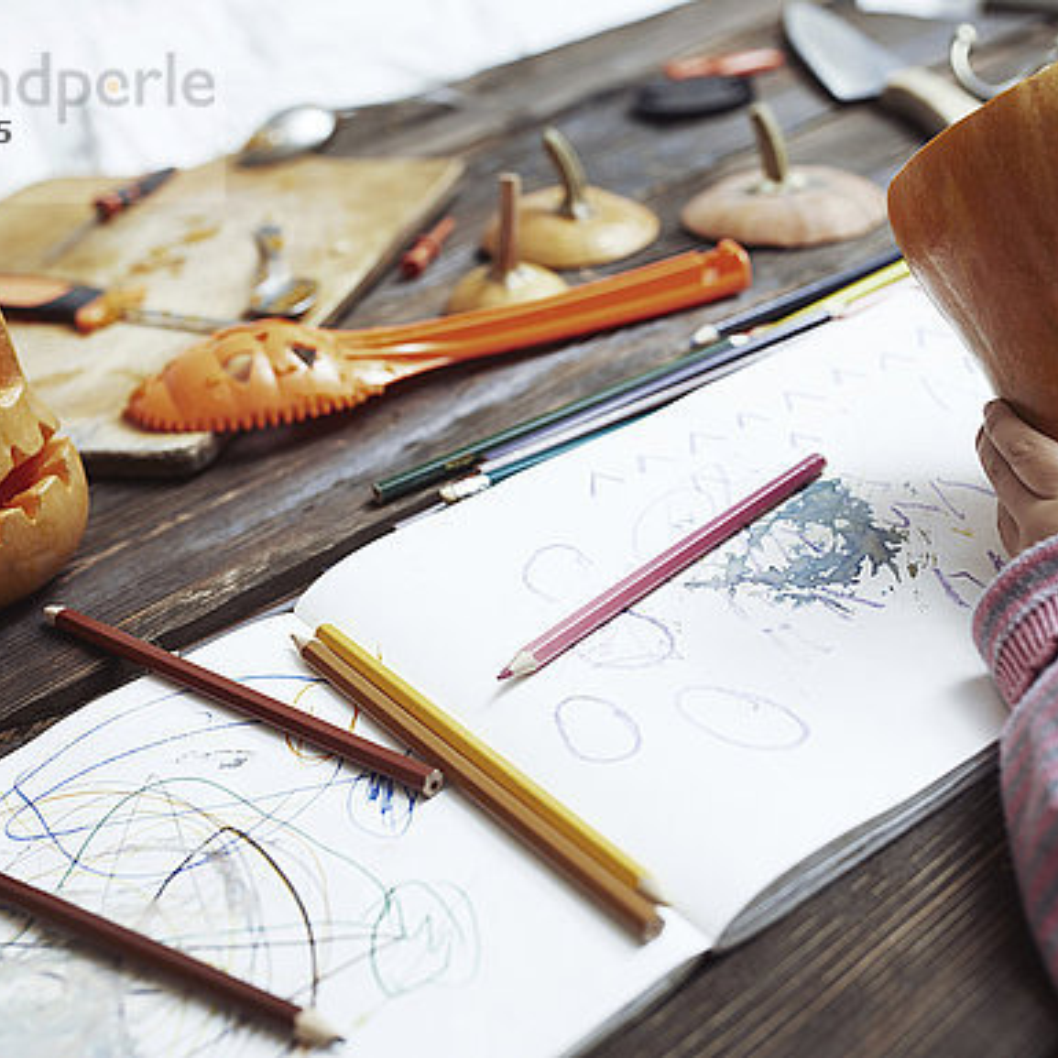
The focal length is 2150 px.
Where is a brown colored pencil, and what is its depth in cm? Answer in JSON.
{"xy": [100, 932], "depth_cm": 54.7}
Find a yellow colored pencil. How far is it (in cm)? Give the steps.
Location: (490, 795)
Endpoints: (292, 636), (658, 932)
Size in the image = sqrt((658 - 292)^2 + (932 - 636)^2) = 471 px
Real size: about 12.4 cm
Distance = focal length * real size / size in the image = 2150 * 12.4 / 471 = 56.6 cm
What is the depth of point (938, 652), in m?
0.614
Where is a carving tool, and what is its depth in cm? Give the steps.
Location: (397, 353)
Endpoints: (127, 408), (748, 270)
Size in the image = sqrt((748 - 127)^2 + (408 - 270)^2) = 636 px
Real size: about 23.1 cm
Distance = focal length * real size / size in the image = 2150 * 23.1 / 636 = 78.1 cm
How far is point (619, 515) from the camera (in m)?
0.688
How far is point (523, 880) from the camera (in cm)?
55.5
